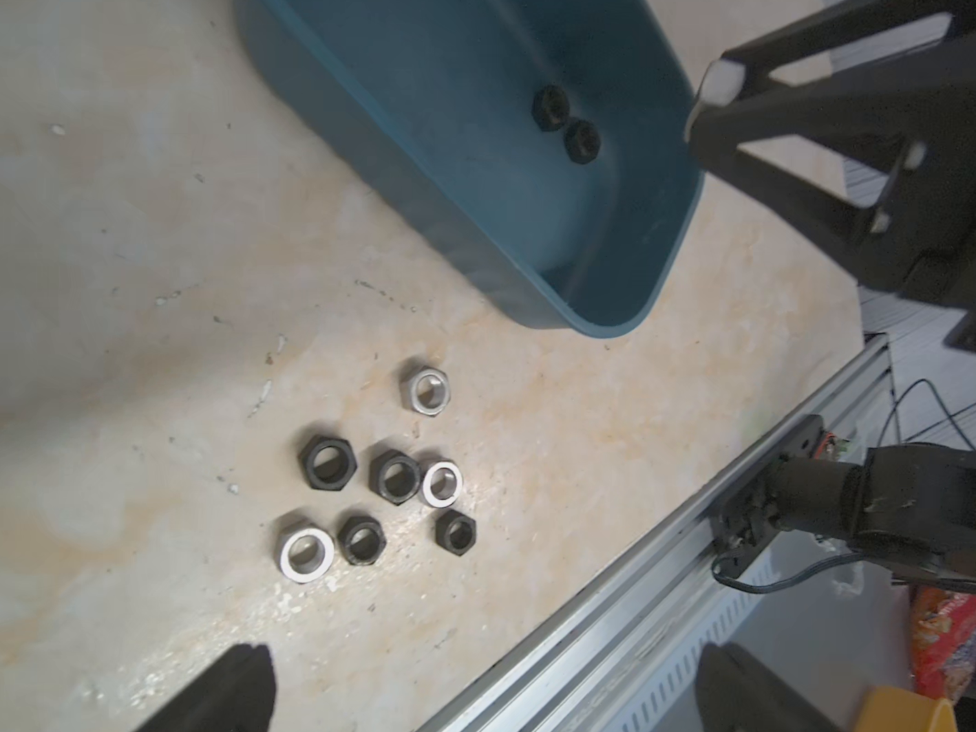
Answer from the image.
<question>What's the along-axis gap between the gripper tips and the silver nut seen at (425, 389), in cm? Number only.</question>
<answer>16.4</answer>
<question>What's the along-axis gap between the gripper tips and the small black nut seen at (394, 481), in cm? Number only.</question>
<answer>13.4</answer>
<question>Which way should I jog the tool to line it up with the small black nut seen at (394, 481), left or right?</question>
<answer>left</answer>
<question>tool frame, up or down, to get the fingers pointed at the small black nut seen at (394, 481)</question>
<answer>down</answer>
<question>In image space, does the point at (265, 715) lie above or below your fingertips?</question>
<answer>below</answer>
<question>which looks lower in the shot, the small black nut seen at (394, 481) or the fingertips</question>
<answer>the fingertips</answer>
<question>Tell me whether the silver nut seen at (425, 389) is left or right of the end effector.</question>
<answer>left</answer>
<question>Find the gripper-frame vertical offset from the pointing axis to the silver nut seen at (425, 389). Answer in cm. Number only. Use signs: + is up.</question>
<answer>-2.4</answer>
